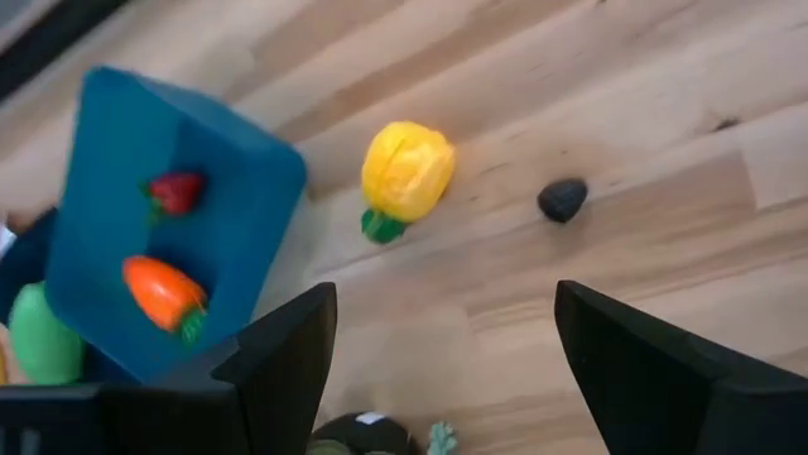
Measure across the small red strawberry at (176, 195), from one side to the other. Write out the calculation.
Actual span ≈ 2.9 cm
Opposite edges: (170, 173), (182, 213)
Span in the image = √((182 - 170)² + (213 - 173)²) = 42 px
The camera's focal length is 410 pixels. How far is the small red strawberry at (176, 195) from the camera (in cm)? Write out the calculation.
Depth = focal length × actual span / span in the image = 410 × 2.9 / 42 = 28.3 cm
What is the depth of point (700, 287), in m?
0.227
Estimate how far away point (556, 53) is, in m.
0.222
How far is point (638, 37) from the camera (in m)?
0.209
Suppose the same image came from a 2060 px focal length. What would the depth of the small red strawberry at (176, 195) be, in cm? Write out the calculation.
Depth = focal length × actual span / span in the image = 2060 × 2.9 / 42 = 142.2 cm
